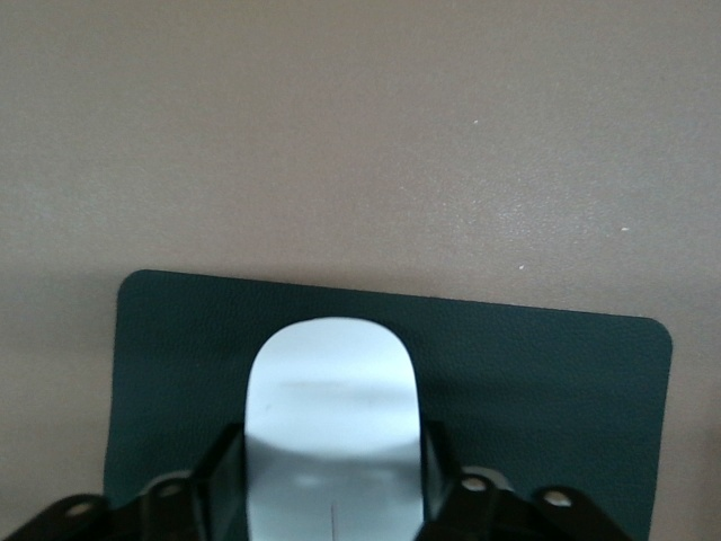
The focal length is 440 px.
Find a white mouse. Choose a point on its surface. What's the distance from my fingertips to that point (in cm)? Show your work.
Where the fingertips would meet: at (336, 440), depth ≈ 16.4 cm
White mouse: at (334, 382), depth ≈ 14.5 cm
Forward = object depth − fingertip depth = 14.5 − 16.4 = -1.9 cm
Right of the fingertips ≈ 0.0 cm
Down from the fingertips ≈ -2.7 cm
Straight-line distance = √(forward² + right² + down²) = √((-1.9)² + 0.0² + (-2.7)²) = 3.3 cm
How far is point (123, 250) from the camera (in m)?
0.159
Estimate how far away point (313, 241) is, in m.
0.157
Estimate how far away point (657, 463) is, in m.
0.157
